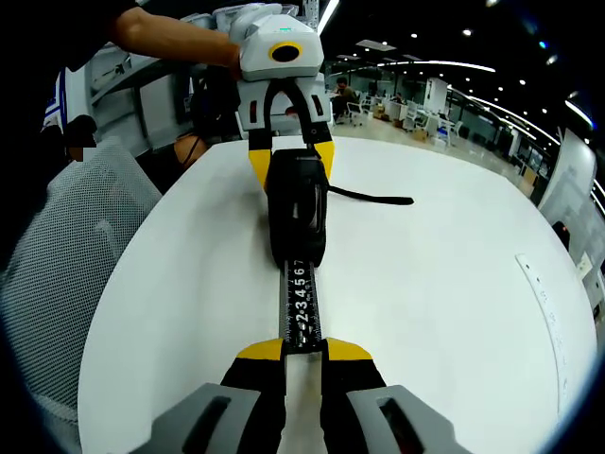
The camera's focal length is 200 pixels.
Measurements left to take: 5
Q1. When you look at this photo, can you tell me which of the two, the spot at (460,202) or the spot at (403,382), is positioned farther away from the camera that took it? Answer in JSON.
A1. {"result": "spot at (460,202)"}

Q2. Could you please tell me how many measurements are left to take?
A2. 5 measurements

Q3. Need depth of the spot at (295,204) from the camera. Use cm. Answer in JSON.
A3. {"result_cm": 14.2}

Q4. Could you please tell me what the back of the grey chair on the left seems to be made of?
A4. Mesh fabric

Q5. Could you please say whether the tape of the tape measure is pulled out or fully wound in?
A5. Pulled out

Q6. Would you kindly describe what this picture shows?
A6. Two grippers with yellow and black fingers hold a black tape measure and the end of its extended tape over a white table in an office.

